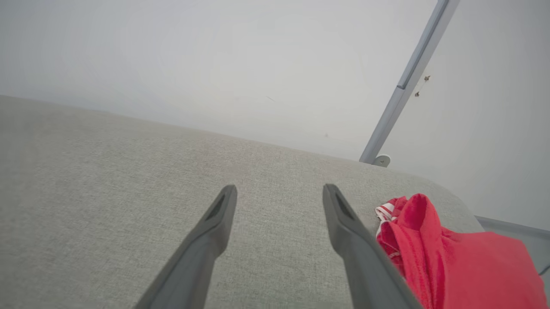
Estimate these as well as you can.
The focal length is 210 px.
- ok so point 497,288 and point 111,93, which one is further away from the camera in this shot
A. point 111,93
B. point 497,288
- A.
- What depth would a depth sensor at the camera report for point 473,119?
A. 27.9 centimeters
B. 51.8 centimeters
- B.
- Which object lies further away from the lens, point 124,101 or point 417,256?
A. point 124,101
B. point 417,256
- A.
- camera to point 123,184 distance pls
A. 25.7 centimeters
B. 51.2 centimeters
- A.
- Roughly how far is point 497,288 from point 473,119 in the actual scene?
A. 49.3 centimeters
B. 100.5 centimeters
C. 24.2 centimeters
- A.
- Point 311,255 — depth?
A. 22.4 centimeters
B. 47.0 centimeters
C. 68.1 centimeters
D. 32.5 centimeters
- A.
